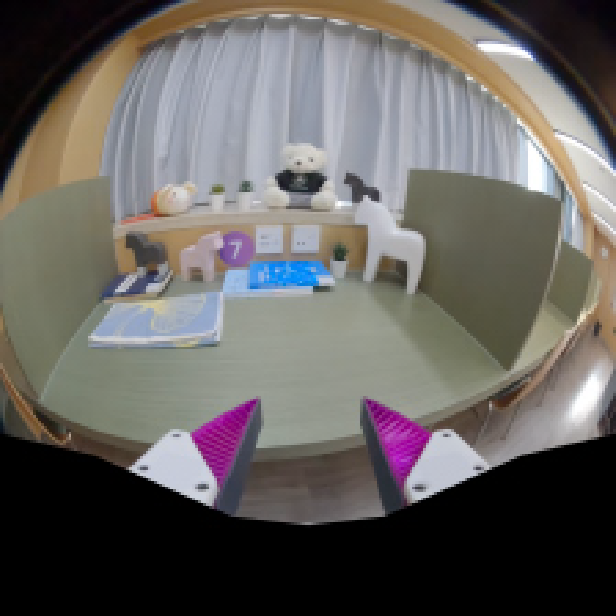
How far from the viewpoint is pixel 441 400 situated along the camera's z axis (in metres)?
0.345

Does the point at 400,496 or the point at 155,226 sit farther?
the point at 155,226

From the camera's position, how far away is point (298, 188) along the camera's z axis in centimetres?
73.9

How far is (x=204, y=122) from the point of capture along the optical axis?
830mm

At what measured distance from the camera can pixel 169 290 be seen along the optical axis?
637 mm

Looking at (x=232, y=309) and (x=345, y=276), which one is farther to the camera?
(x=345, y=276)

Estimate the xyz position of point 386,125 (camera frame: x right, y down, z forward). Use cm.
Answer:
(40.7, -95.2, 93.4)

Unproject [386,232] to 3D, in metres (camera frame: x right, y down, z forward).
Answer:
(0.231, -0.222, 0.666)

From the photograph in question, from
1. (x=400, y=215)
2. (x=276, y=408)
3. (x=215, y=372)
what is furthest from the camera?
(x=400, y=215)

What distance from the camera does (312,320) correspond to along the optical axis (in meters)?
0.547

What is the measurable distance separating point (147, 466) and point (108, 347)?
504 millimetres

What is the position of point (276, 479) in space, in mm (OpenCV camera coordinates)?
(-135, 726, 811)

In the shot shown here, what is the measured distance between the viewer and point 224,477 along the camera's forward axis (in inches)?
2.82

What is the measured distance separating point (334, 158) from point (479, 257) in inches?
32.76

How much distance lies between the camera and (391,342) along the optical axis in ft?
1.604

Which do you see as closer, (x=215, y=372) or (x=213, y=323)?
(x=215, y=372)

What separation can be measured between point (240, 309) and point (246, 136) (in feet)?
2.860

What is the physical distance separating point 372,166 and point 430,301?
2.665ft

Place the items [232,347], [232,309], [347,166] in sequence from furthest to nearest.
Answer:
[347,166]
[232,309]
[232,347]

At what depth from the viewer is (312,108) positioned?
89.0 centimetres

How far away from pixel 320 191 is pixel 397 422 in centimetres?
78.3

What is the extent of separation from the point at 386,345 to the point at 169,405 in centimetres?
42.4

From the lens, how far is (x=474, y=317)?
19.77 inches
